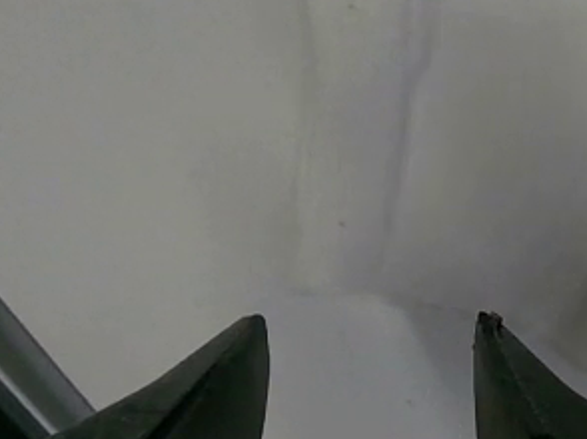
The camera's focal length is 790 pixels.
[request] How far is pixel (284, 322) from where the picture was taken in inches?
[reply] 8.5 in.
[request] Pixel (158, 426) is how far from pixel (248, 6) in inches?
[reply] 4.2 in.
[request] What's the z-distance of pixel (248, 6) from the camera in inches?
[reply] 6.8 in.
[request] Between pixel (362, 126) and pixel (142, 358), how much farther out is the latter in inches?
[reply] 2.0 in.
[request] How far from the camera would you say pixel (286, 312) is in inches?
[reply] 8.5 in.
[request] is the camera less than 3 in away from pixel (492, 130)
Return a boolean.
[reply] False
[request] Could you estimate how far pixel (158, 426) is from the camera in inches?
[reply] 3.8 in.
[request] how far is it pixel (286, 312) to pixel (492, 130)
(in inches)
[reply] 3.0 in.
